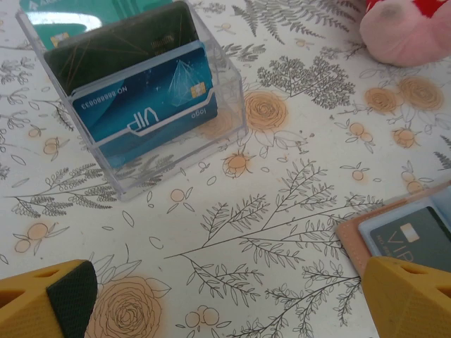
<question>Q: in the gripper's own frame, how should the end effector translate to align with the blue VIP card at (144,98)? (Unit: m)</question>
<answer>The move is 0.052 metres to the left and 0.037 metres up.</answer>
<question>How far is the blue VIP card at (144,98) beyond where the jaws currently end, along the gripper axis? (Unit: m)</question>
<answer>Around 0.105 metres forward.</answer>
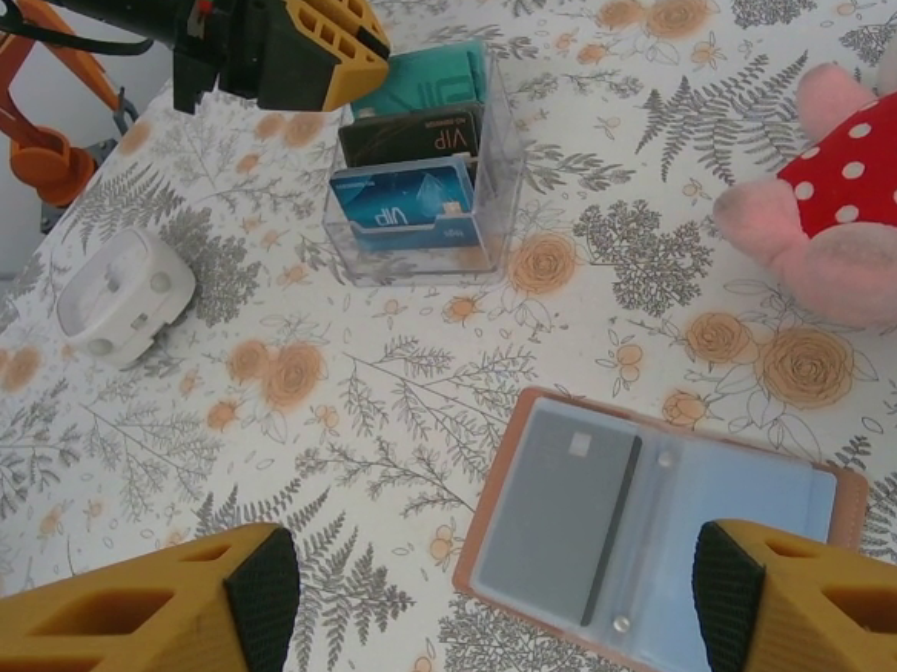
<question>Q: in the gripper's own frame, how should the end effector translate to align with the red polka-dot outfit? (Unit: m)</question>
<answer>The move is 0.153 metres to the right and 0.027 metres up.</answer>
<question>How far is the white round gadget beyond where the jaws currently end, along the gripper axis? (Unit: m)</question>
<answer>Around 0.310 metres forward.</answer>
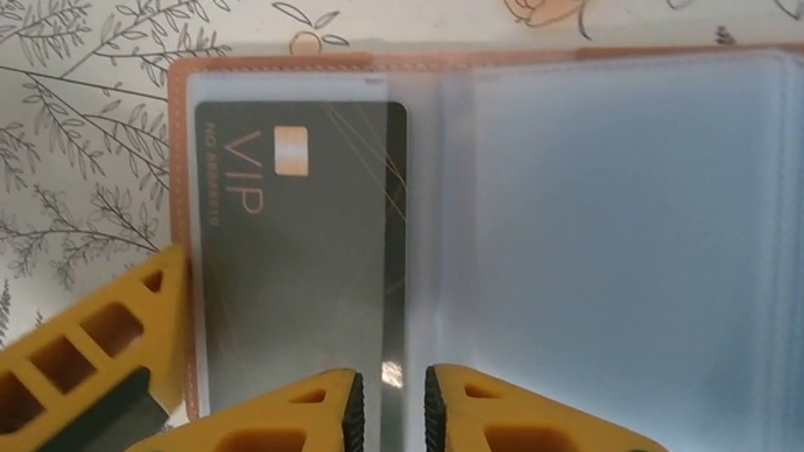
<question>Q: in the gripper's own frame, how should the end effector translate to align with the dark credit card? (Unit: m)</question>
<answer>The move is 0.021 metres to the left and 0.002 metres up.</answer>
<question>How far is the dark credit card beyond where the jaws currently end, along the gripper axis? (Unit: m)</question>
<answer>Around 0.036 metres forward.</answer>
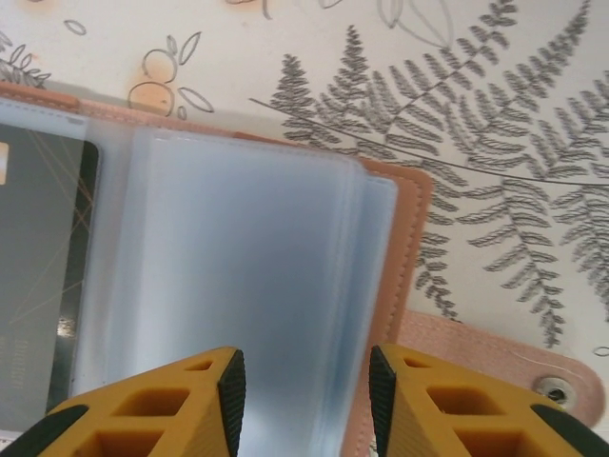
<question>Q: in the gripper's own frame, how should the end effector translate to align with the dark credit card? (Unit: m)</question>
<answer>The move is 0.075 metres to the left and 0.014 metres up.</answer>
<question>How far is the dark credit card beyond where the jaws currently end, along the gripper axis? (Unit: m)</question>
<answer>Around 0.018 metres forward.</answer>
